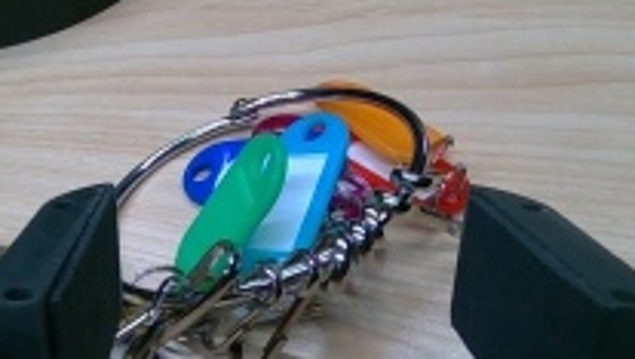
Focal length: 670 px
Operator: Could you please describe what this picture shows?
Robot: A large metal ring holding colourful plastic tags and metal clips lies on a light wood-grain surface, with two black gripper fingers on either side of it.
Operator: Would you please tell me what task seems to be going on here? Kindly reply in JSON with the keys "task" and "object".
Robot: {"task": "positioning the gripper around an object, possibly to grasp it", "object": "metal ring with colourful plastic tags"}
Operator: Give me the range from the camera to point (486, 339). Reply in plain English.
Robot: About 0.099 m.
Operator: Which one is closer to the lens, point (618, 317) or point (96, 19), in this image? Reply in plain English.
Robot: The closer one is point (618, 317).
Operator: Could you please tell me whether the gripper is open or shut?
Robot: Open
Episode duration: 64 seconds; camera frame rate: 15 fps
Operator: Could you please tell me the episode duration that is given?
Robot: The episode duration is 64 seconds.
